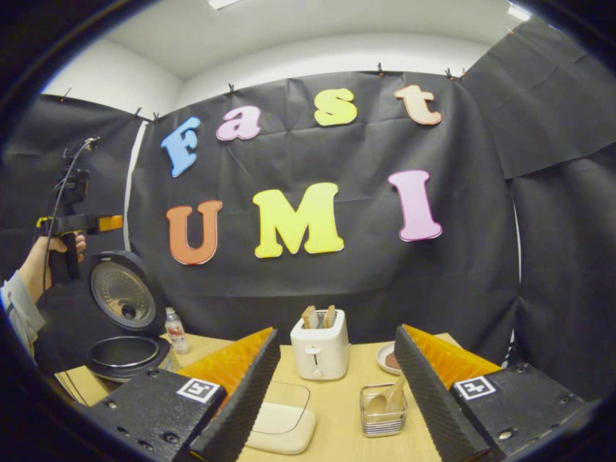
the depth at the spot at pixel (297, 145)? Use a full sentence.

In camera coordinates, the spot at pixel (297, 145) has a depth of 0.966 m.

What's the camera depth reading for the spot at pixel (345, 341)? Use a full sentence.

The distance from the camera to the spot at pixel (345, 341) comes out to 0.582 m.

Is the distance from the camera to the spot at pixel (394, 378) greater than the distance to the spot at pixel (263, 229)?

no

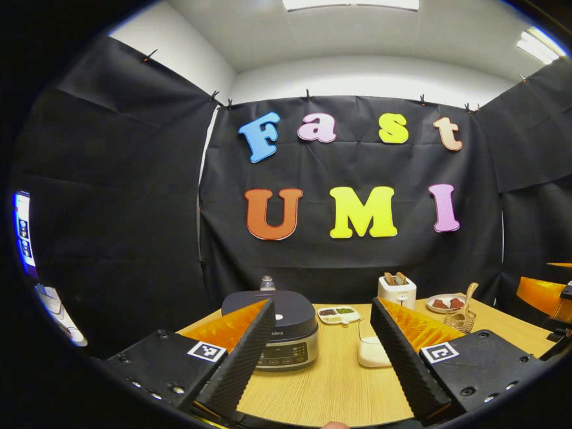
the depth at the rice cooker at (281, 329)? Use a full sentence.

In camera coordinates, the rice cooker at (281, 329) has a depth of 0.330 m.

What's the camera depth reading for the spot at pixel (493, 159)? Use a full sentence.

The distance from the camera to the spot at pixel (493, 159) comes out to 0.681 m.

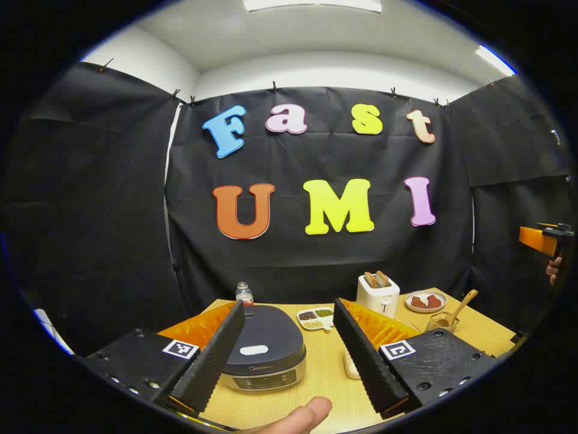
the depth at the toaster at (377, 294)? Use a full sentence.

In camera coordinates, the toaster at (377, 294) has a depth of 0.513 m.

What's the camera depth reading for the plate at (425, 301)? Use a full sentence.

The distance from the camera to the plate at (425, 301) comes out to 0.562 m.

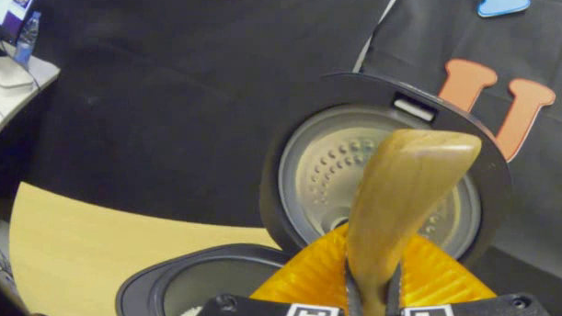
the depth at the wooden spoon at (406, 186)? Use a full sentence.

In camera coordinates, the wooden spoon at (406, 186) has a depth of 0.085 m.

What's the camera depth reading for the spot at pixel (242, 81)? Use a full sentence.

The distance from the camera to the spot at pixel (242, 81) comes out to 0.898 m.

